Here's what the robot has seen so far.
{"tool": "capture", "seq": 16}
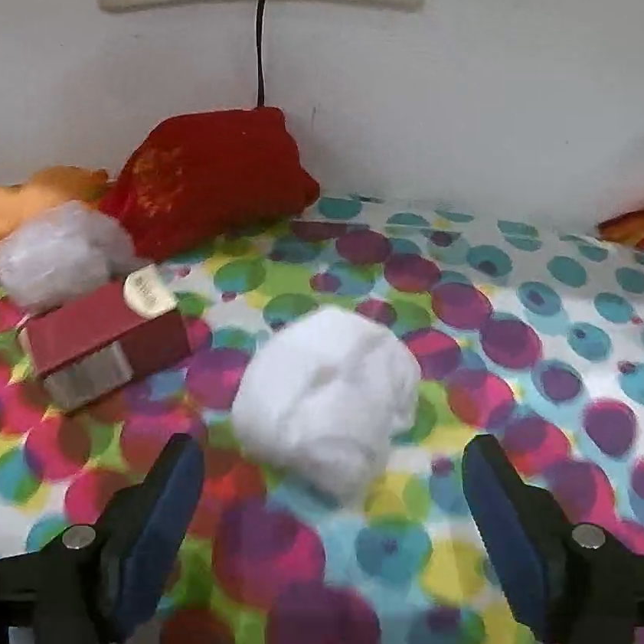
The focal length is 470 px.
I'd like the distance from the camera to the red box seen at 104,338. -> 153 mm.
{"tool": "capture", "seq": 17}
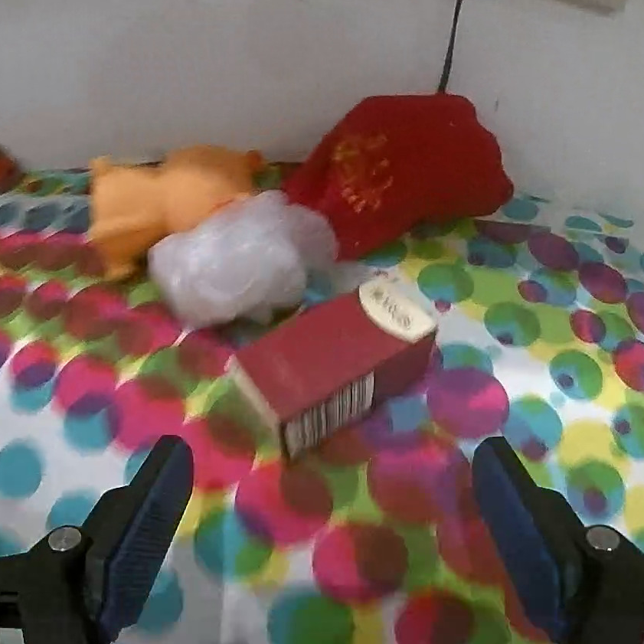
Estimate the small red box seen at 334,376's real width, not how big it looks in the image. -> About 38 mm.
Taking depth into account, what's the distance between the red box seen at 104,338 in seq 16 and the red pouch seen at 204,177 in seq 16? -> It comes to 90 mm.
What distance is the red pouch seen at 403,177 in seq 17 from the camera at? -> It's roughly 180 mm from the lens.
